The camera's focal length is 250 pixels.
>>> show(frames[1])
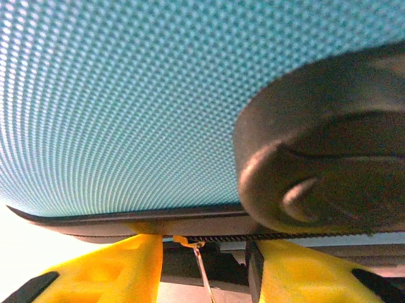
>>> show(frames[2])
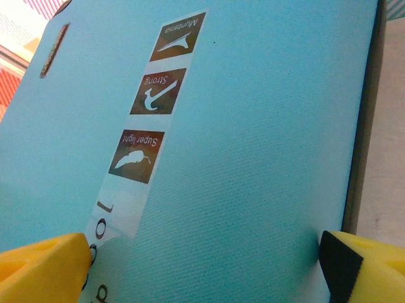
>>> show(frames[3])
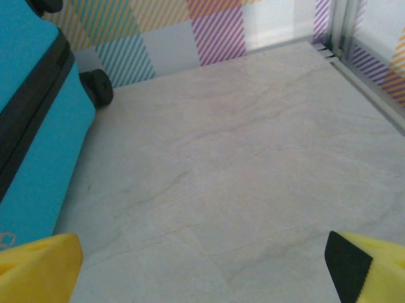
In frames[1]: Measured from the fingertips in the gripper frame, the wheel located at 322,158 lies 0.7 inches right, 2.2 inches up and 1.4 inches back.
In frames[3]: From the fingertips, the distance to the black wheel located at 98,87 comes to 14.9 inches.
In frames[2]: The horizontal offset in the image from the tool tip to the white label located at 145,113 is 1.1 inches left.
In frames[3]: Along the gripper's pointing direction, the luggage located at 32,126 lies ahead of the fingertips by 5.7 inches.
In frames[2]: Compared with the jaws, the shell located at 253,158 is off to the right.
